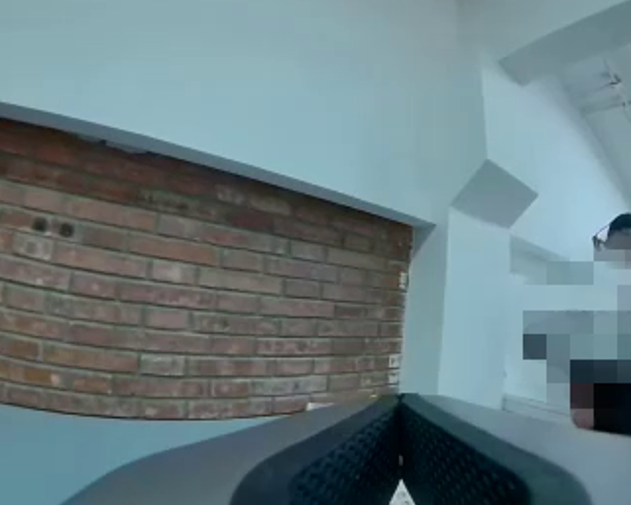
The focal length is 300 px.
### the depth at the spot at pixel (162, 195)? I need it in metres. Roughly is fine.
The depth is 0.77 metres.

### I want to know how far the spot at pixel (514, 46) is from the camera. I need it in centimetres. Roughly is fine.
I'd estimate 86 centimetres.

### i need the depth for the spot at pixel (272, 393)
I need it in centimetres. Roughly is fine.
About 85 centimetres from the camera.

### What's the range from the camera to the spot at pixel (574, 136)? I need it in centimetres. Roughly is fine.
Estimated at 179 centimetres.

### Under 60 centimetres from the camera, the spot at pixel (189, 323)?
no

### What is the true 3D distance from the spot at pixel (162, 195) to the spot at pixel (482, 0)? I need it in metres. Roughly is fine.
Close to 1.60 metres.

